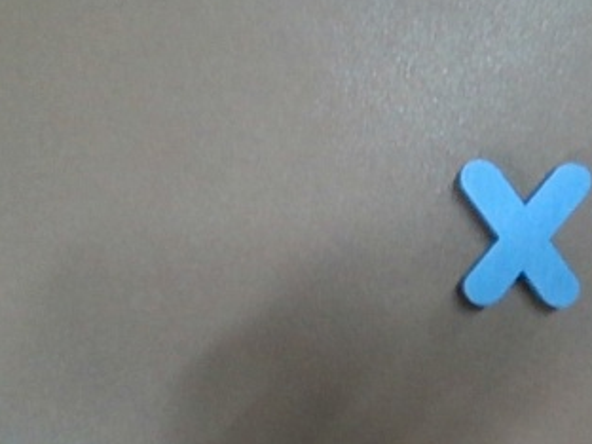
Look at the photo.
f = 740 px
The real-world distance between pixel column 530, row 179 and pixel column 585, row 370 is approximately 46 millimetres.
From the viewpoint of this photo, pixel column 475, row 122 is 163 millimetres away.
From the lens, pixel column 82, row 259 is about 172 millimetres away.
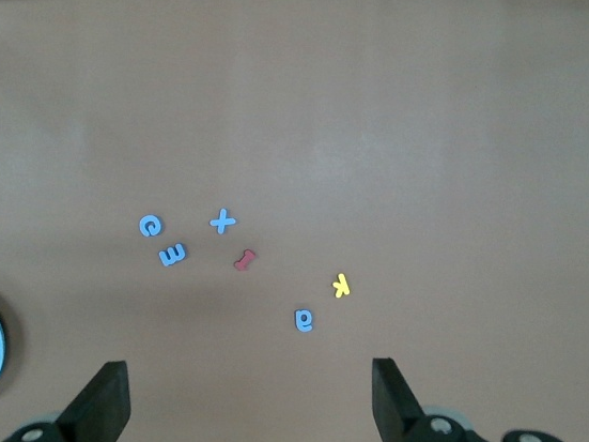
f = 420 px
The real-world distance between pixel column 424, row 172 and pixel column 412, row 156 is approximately 31 millimetres.
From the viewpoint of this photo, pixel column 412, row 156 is 629 millimetres away.
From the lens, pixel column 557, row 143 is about 637 millimetres away.
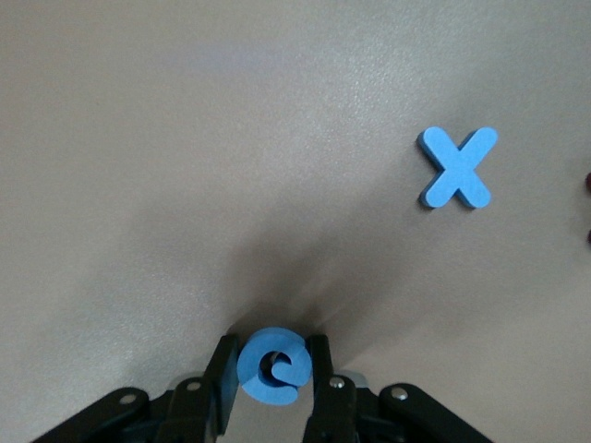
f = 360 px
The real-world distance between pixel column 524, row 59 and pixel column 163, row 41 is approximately 146 millimetres.
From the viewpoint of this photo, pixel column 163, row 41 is 146 millimetres away.
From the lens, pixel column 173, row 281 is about 155 millimetres away.
